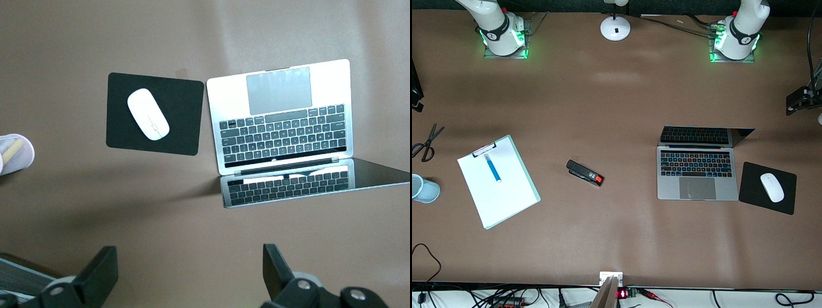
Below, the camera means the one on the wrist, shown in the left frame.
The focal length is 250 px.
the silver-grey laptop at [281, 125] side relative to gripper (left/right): right
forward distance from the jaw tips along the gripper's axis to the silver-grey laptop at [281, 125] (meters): 0.383
